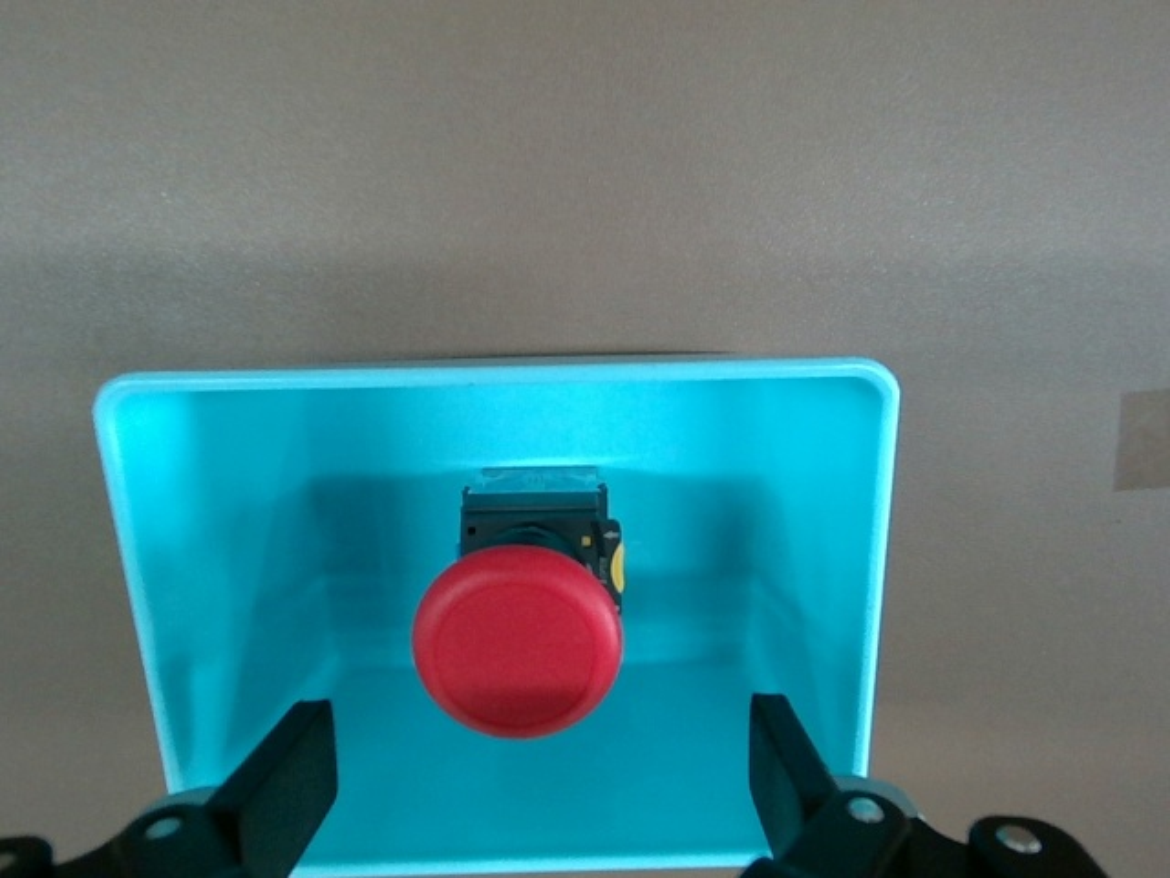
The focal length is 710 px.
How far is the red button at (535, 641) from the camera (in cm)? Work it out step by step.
Real size ≈ 3.7 cm
Endpoints: (414, 641), (620, 641)
Apparent size = 620 - 414 = 206 px
Distance = focal length · real size / apparent size = 710 · 3.7 / 206 = 12.8 cm
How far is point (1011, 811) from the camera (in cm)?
23.2
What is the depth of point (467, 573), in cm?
12.4
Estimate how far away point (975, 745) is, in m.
0.226
